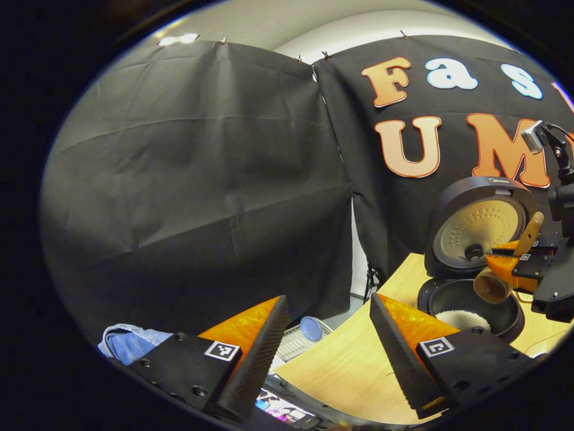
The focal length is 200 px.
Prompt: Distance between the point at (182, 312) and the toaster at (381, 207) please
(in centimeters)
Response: not in frame

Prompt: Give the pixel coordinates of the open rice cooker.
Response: (470, 301)

